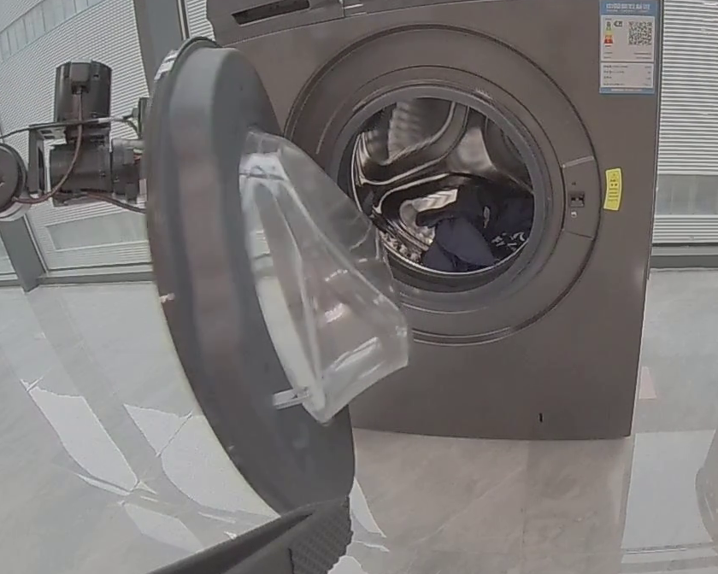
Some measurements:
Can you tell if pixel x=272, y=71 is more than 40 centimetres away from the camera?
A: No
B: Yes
B: Yes
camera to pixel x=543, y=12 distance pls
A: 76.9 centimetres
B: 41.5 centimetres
B: 41.5 centimetres
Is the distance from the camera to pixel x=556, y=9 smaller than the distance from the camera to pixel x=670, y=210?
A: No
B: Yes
B: Yes
